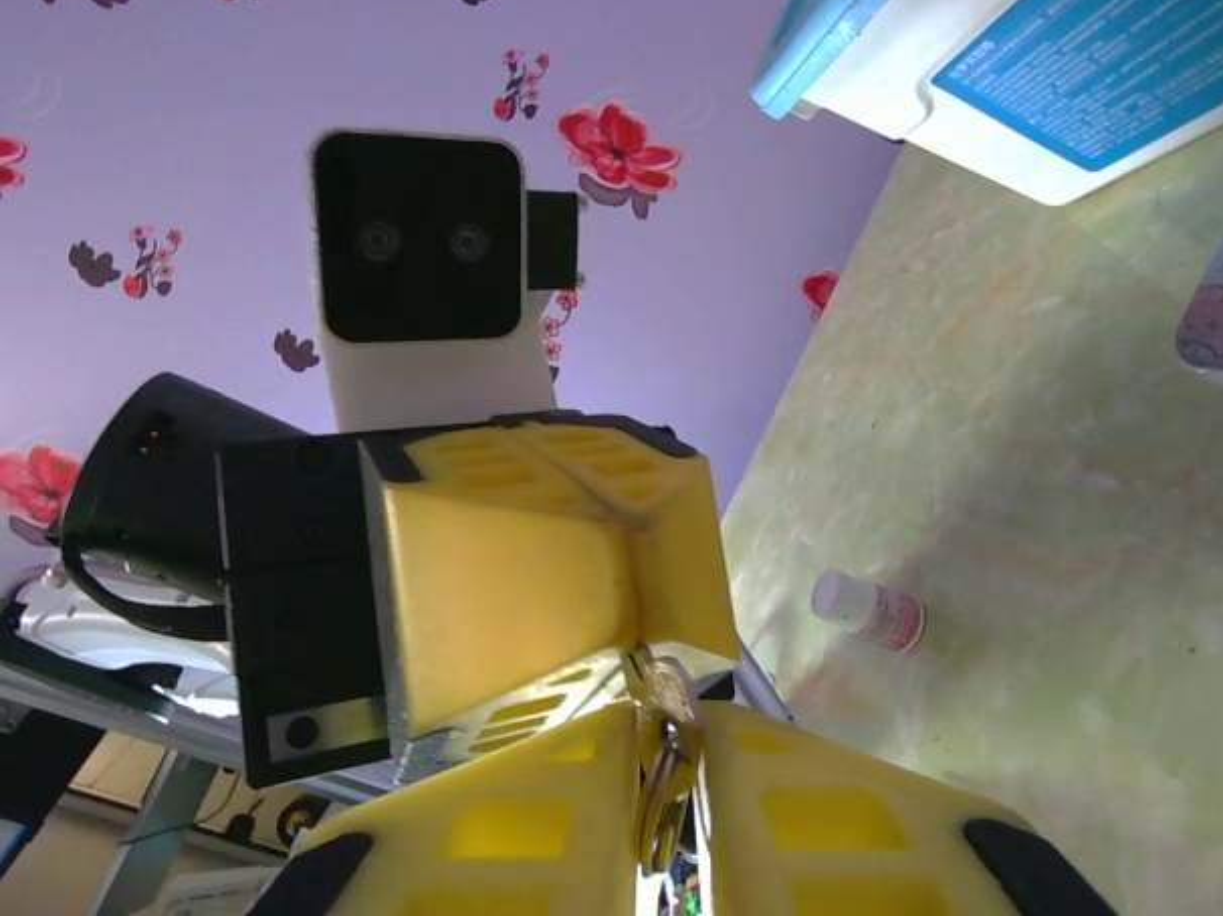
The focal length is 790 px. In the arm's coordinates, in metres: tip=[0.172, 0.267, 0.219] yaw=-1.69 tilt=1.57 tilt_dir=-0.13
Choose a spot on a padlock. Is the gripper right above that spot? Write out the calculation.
Padlock: pixel (669, 695)
Where the gripper would land: (666, 740)
Offset right in the picture ~ 0.008 m
Offset up in the picture ~ -0.003 m
Picture right, in the arm's axes = (cos(yaw), sin(yaw)) = (cos(-1.69), sin(-1.69)) = (-0.119, -0.993)
Picture up, in the arm's axes = (-sin(yaw), cos(yaw)) = (0.993, -0.119)
Move = offset right * picture right + offset up * picture up = 0.008 * (-0.119, -0.993) + (-0.003) * (0.993, -0.119) = (-0.004, -0.008) m
Goal = tip + move = (0.172, 0.267) + (-0.004, -0.008) = (0.168, 0.259) m
Distance to move = sqrt((-0.004)**2 + (-0.008)**2) = 0.009 m
Lined up (within 0.02 m)? 0.009 < 0.02, so yes
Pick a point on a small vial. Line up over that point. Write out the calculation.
Small vial: pixel (868, 610)
Where the gripper would land: (666, 740)
Offset right in the picture ~ -0.100 m, ignoring height (the point only appears right of the landing spot because of the viewpoint)
Offset up in the picture ~ 0.251 m
Picture right, in the arm's axes = (cos(yaw), sin(yaw)) = (cos(-1.69), sin(-1.69)) = (-0.119, -0.993)
Picture up, in the arm's axes = (-sin(yaw), cos(yaw)) = (0.993, -0.119)
Move = offset right * picture right + offset up * picture up = -0.100 * (-0.119, -0.993) + 0.251 * (0.993, -0.119) = (0.261, 0.069) m
Goal = tip + move = (0.172, 0.267) + (0.261, 0.069) = (0.433, 0.336) m
Distance to move = sqrt(0.261**2 + 0.069**2) = 0.270 m
Lined up before moving (within 0.02 m)? 0.270 >= 0.02, so no
